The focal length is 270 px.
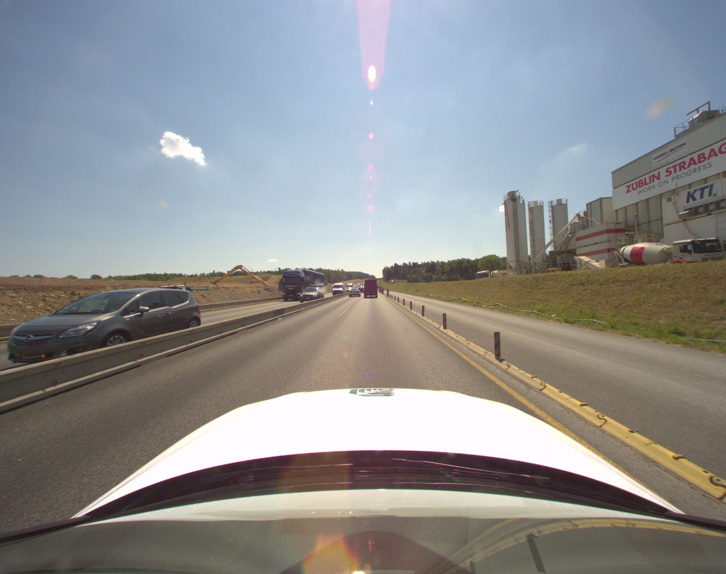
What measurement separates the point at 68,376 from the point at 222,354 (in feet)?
8.09

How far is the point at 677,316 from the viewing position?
9.96 meters

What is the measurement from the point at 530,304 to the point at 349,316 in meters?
13.5

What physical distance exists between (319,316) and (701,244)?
34.3 meters

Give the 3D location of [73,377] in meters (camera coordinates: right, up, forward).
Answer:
(-4.65, -1.43, 4.28)

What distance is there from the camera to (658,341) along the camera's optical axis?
799cm

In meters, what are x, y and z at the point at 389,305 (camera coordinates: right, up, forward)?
(1.72, -1.63, 21.90)

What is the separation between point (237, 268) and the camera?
72.5 metres

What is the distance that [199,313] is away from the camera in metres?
8.94

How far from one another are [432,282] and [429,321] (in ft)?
185

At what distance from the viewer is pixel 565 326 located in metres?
9.93

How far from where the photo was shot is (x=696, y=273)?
11249 millimetres

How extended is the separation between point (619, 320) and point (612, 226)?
35836mm

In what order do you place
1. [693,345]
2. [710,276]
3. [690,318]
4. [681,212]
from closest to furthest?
[693,345] < [690,318] < [710,276] < [681,212]

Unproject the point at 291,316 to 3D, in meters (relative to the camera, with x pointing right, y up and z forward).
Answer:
(-4.17, -1.66, 14.81)

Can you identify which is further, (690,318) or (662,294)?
(662,294)

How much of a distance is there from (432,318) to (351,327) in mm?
4462

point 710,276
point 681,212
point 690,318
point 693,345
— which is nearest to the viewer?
point 693,345

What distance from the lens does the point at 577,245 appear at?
43043mm

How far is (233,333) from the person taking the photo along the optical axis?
9168mm

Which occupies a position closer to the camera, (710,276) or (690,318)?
(690,318)

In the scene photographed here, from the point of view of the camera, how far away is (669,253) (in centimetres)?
2586

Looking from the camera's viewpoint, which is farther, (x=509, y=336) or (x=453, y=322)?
(x=453, y=322)
